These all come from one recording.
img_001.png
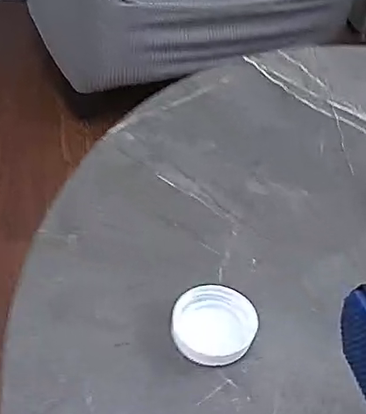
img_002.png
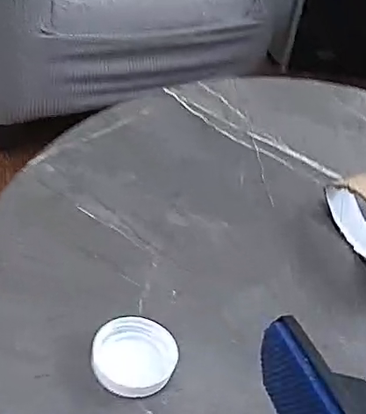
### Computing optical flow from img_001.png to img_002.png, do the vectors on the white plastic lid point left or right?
left

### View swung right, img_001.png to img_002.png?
yes

